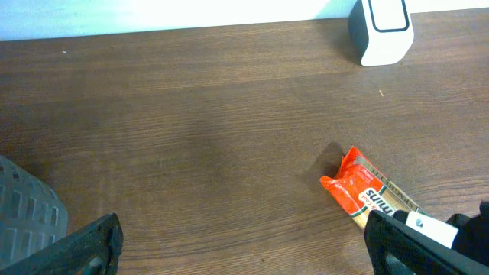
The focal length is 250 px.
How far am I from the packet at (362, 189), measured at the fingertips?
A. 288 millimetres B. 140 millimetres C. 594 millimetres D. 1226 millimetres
A
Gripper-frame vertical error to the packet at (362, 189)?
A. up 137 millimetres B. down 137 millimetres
B
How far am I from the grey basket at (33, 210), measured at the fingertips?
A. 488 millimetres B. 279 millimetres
B
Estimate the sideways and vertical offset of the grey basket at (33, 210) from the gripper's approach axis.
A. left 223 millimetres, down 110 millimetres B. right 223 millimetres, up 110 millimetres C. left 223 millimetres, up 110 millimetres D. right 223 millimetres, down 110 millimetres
A
